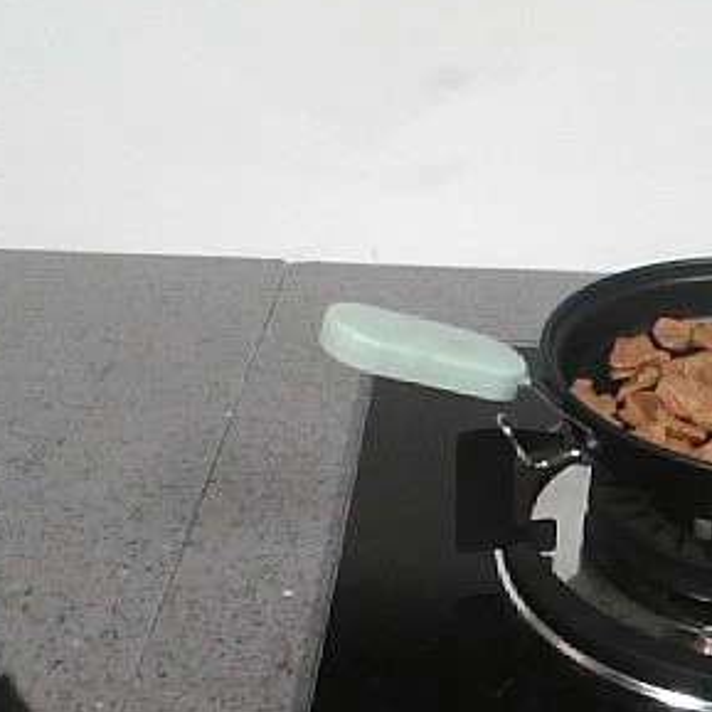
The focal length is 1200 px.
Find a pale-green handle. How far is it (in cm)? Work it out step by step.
Position in the image: (388, 343)
Edges: (321, 328), (525, 375)
Span in pixels = sqrt((525 - 321)**2 + (375 - 328)**2) = 209 px
Physical span ~ 6.2 cm
Depth = focal length * physical span / span in pixels = 1200 * 6.2 / 209 = 35.6 cm
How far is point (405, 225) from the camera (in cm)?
67.0
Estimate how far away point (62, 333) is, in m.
0.602
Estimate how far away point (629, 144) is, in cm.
64.1
